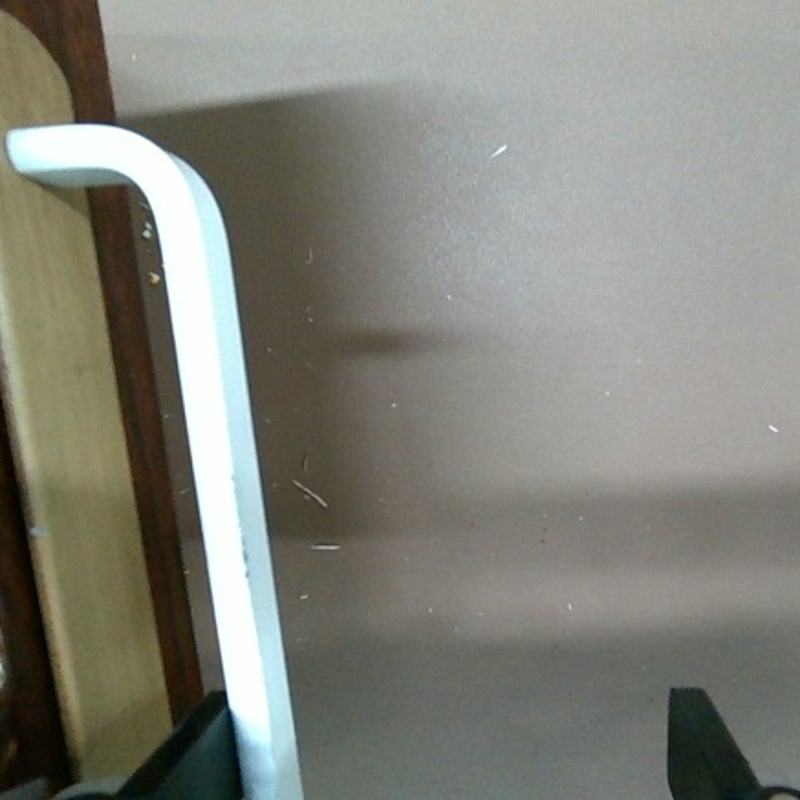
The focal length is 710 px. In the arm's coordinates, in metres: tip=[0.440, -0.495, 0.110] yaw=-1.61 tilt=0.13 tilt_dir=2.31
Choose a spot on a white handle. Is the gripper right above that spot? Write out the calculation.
White handle: at (216, 458)
Spot straight below the gripper: (507, 550)
Offset right in the picture ≈ -0.040 m
Offset up in the picture ≈ 0.065 m
Picture right, in the arm's axes = (cos(yaw), sin(yaw)) = (cos(-1.61), sin(-1.61)) = (-0.039, -0.999)
Picture up, in the arm's axes = (-sin(yaw), cos(yaw)) = (0.999, -0.039)
Move = offset right * picture right + offset up * picture up = -0.040 * (-0.039, -0.999) + 0.065 * (0.999, -0.039) = (0.066, 0.037) m
Target = tip + move = (0.440, -0.495) + (0.066, 0.037) = (0.506, -0.458) m
Distance to move = sqrt(0.066^2 + 0.037^2) = 0.076 m
Lined up (within 0.02 m)? 0.076 >= 0.02, so no
